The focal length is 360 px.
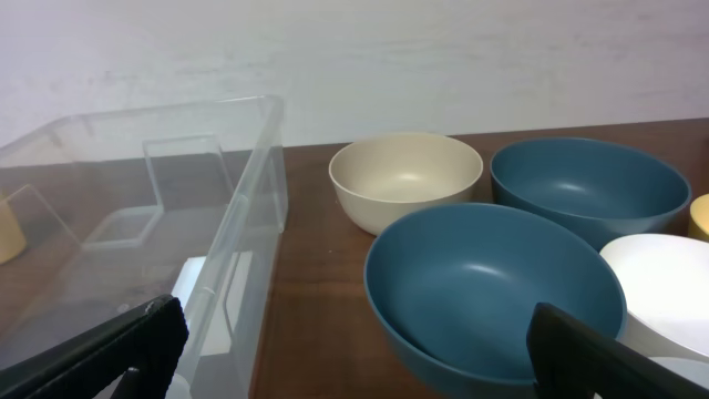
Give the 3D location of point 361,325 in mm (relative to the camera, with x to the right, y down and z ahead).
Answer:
(9, 105, 297)

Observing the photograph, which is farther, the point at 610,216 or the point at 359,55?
the point at 359,55

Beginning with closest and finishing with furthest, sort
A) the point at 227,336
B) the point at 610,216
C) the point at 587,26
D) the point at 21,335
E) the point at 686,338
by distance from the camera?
the point at 227,336
the point at 686,338
the point at 21,335
the point at 610,216
the point at 587,26

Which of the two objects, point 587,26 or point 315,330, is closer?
point 315,330

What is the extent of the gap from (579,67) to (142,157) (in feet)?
2.031

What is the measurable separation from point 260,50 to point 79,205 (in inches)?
12.36

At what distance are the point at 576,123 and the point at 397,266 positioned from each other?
18.16 inches

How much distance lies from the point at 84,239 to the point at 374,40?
45.1 centimetres

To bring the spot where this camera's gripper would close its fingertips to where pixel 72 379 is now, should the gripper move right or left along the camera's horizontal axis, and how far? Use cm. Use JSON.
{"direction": "left", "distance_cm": 4.7}

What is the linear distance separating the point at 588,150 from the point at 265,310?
1.272 ft

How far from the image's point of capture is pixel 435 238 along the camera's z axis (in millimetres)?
324

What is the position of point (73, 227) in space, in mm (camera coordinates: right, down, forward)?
(-304, 33, 390)

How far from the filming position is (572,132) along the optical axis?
56.9 centimetres

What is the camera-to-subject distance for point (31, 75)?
1.816 ft

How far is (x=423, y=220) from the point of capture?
317mm

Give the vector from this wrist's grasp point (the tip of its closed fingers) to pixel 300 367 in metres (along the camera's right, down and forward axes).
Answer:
(-0.038, 0.092, 0.174)

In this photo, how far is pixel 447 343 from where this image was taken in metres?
0.275

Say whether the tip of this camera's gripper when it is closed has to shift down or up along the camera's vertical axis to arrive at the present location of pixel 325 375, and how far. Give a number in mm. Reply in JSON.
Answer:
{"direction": "down", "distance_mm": 95}

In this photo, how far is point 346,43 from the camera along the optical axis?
52.5cm

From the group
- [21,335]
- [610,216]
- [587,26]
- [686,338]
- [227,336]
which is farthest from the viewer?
[587,26]

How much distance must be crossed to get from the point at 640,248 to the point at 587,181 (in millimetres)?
146

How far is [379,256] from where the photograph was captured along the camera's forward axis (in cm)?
29.0

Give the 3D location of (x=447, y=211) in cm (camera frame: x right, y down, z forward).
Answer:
(8.5, 1.2, 31.9)

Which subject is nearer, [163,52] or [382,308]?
[382,308]

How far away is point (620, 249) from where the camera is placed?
283 millimetres

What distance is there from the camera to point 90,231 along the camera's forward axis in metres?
0.414

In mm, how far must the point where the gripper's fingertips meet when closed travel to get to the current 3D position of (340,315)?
223
